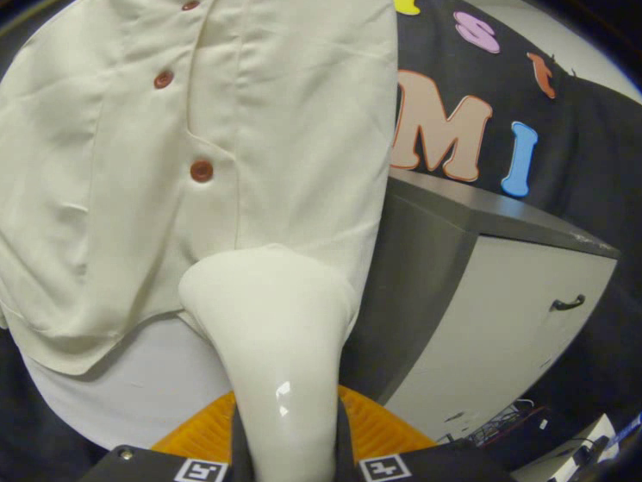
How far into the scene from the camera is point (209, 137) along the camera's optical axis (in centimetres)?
15.6

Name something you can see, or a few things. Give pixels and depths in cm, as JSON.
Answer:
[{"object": "cream shirt", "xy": [152, 178], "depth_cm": 14.6}, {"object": "steamer handle", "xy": [289, 436], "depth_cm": 8.1}]

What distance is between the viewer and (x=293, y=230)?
0.182 m

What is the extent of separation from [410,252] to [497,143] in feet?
2.462

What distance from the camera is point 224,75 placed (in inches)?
5.34

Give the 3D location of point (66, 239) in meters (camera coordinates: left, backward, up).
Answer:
(0.185, -0.140, 0.009)

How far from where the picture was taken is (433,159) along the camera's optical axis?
64.3cm

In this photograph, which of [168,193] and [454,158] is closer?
[168,193]

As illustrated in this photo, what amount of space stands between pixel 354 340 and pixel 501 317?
0.142m

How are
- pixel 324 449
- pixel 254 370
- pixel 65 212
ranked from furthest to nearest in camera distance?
pixel 65 212 > pixel 254 370 > pixel 324 449

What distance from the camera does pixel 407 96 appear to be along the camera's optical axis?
1.814ft

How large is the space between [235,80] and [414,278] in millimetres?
190

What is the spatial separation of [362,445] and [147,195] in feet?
0.621

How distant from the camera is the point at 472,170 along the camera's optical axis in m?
0.677

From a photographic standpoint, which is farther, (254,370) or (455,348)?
(455,348)

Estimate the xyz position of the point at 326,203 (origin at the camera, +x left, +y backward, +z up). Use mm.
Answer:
(-4, -184, 29)

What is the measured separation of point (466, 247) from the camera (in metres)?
0.145

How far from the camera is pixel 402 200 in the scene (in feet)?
0.663
